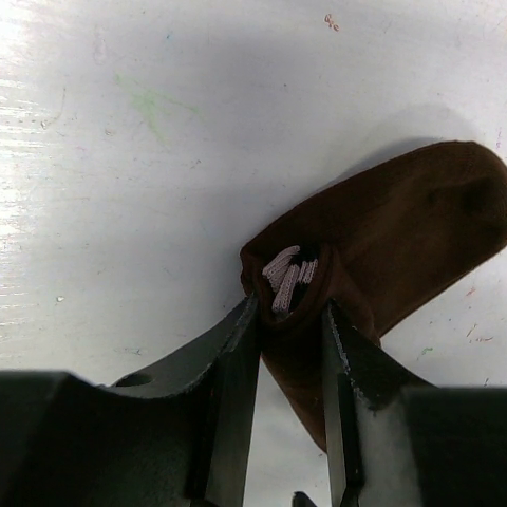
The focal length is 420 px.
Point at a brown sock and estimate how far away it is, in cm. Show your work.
Pixel: (405, 227)
Opposite edges: (267, 366), (465, 142)
Span in pixels = sqrt((465 - 267)**2 + (366 - 142)**2) = 299 px
Real span ~ 10.9 cm
Distance from the camera = focal length * real span / span in pixels = 420 * 10.9 / 299 = 15.3 cm
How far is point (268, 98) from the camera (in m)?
0.134
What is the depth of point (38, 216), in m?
0.120
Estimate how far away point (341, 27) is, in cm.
13.4
